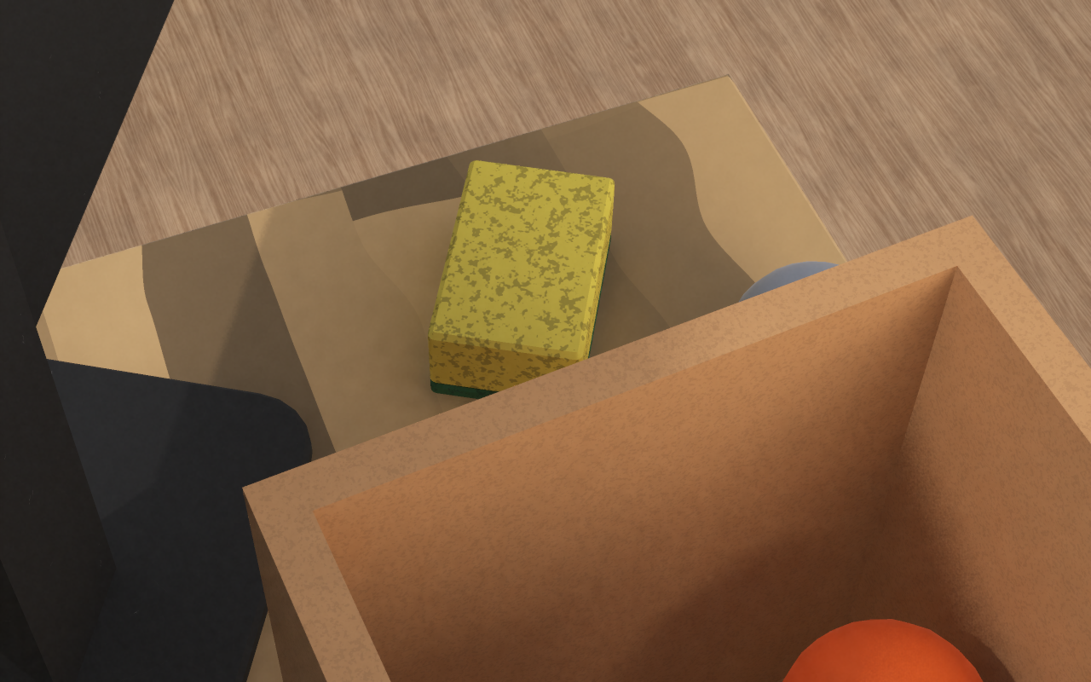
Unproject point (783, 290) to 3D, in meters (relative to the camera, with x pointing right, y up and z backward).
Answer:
(0.060, 0.013, -0.481)

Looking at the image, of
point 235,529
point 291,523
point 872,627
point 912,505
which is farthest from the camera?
point 235,529

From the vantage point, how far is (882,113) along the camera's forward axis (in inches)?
76.08

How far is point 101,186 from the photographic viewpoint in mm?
1859

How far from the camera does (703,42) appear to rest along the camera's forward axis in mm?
1988

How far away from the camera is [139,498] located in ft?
2.252

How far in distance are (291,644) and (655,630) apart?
14.8 centimetres

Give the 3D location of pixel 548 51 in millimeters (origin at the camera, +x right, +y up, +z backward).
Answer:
(3, 299, -1976)

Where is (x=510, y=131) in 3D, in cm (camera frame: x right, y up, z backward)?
(-3.4, 20.9, -191.0)

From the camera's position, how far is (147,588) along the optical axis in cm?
66.5

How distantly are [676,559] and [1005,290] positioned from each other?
0.414 ft

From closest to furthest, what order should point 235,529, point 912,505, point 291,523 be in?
point 291,523 → point 912,505 → point 235,529

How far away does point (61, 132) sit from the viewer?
625 millimetres

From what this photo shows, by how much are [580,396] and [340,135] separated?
147.4 cm

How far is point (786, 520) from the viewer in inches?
21.99

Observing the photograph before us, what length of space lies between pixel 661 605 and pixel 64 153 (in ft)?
0.811

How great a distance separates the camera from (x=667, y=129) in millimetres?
809

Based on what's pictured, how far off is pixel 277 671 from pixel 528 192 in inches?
8.17

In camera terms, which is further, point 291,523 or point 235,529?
point 235,529

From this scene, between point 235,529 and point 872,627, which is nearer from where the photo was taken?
point 872,627

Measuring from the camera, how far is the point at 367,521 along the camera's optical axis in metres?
0.455

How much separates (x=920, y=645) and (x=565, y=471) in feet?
0.379
